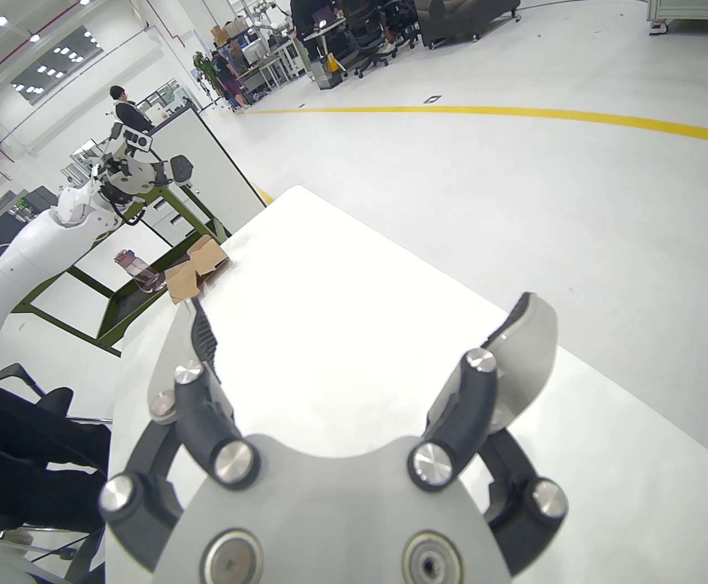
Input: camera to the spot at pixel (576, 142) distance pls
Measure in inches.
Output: 48.4
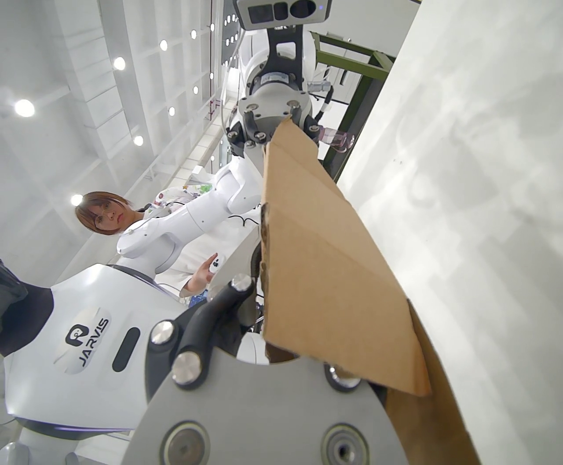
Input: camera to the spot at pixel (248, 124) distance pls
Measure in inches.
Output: 7.1
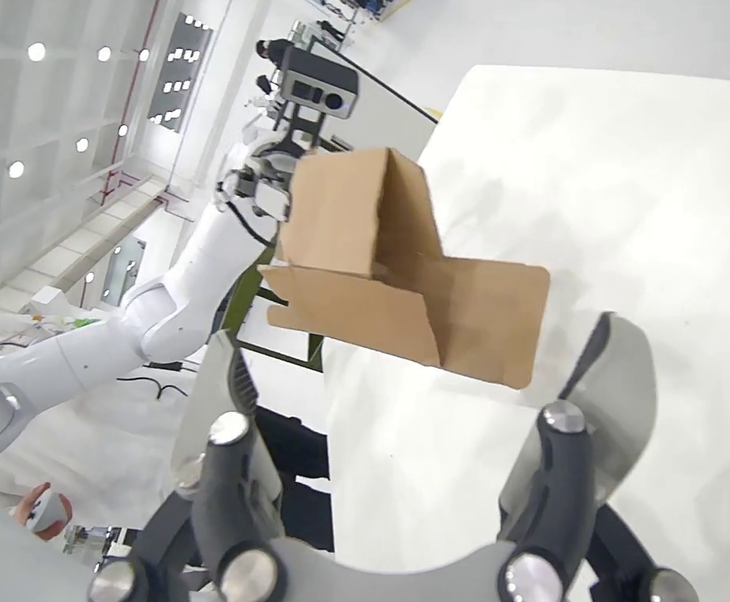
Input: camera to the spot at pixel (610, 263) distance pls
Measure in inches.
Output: 9.4
